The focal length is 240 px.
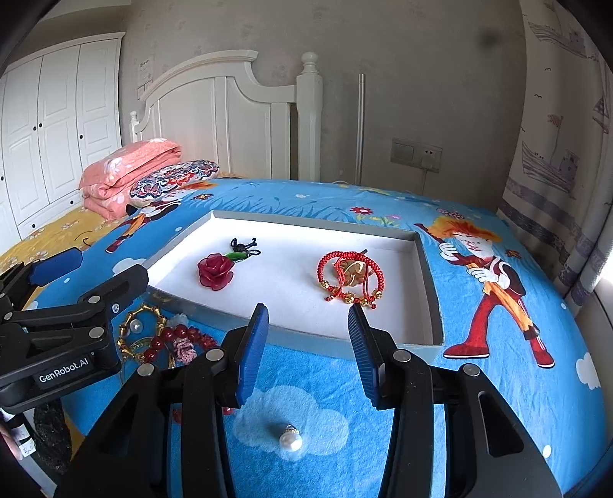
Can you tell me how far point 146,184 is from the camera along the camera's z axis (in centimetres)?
68.3

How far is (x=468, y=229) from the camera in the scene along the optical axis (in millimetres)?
363

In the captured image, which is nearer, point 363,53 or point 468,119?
point 468,119

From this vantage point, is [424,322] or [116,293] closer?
[116,293]

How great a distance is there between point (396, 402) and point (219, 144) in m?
1.164

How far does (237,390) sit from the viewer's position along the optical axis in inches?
2.49

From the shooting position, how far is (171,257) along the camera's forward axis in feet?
0.841

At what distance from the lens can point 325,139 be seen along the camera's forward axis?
81.7cm

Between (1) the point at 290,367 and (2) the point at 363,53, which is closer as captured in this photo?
(1) the point at 290,367

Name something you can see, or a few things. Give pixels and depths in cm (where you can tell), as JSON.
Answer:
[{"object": "red rose brooch", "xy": [215, 270], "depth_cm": 22.8}, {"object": "red braided bracelet", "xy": [351, 273]}, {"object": "red bead bracelet", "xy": [169, 334]}, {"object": "shallow white tray", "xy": [427, 276], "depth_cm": 20.8}, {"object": "gold bangle", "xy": [138, 331]}]

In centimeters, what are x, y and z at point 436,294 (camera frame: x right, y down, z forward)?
(11.1, 3.9, 17.9)

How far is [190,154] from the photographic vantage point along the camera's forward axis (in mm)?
1105

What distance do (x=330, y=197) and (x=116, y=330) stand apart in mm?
416

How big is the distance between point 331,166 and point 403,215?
21.14 inches

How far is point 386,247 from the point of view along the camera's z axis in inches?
11.27

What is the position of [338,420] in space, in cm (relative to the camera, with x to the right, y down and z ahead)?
(2.1, 11.3, 12.5)

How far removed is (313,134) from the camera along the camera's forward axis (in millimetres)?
771

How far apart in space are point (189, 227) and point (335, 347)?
0.240 m
